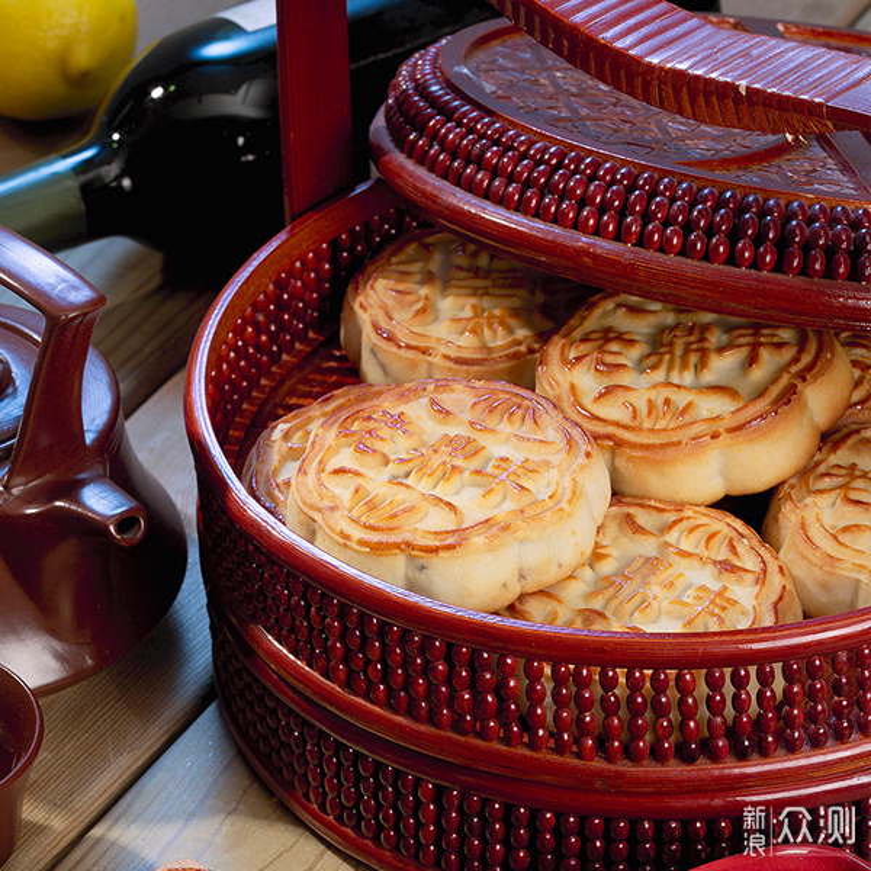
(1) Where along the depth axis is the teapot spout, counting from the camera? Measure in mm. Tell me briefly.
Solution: 441 mm from the camera.
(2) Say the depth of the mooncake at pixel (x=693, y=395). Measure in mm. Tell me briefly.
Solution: 471 mm or so.
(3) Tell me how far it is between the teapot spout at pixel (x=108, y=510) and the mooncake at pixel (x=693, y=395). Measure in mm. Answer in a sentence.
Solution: That's roughly 153 mm.
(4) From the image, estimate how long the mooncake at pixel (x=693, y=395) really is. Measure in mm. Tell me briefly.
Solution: Looks like 79 mm.
